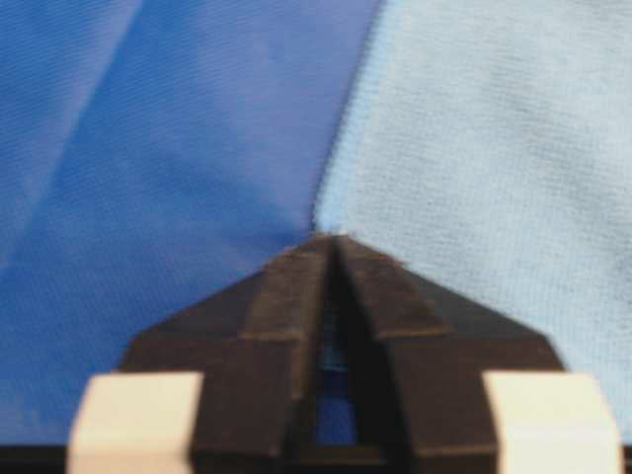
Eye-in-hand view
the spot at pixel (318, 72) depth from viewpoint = 16 cm
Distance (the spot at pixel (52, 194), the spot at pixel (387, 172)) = 8 cm
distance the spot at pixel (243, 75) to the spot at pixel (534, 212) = 8 cm
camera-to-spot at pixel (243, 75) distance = 16 cm
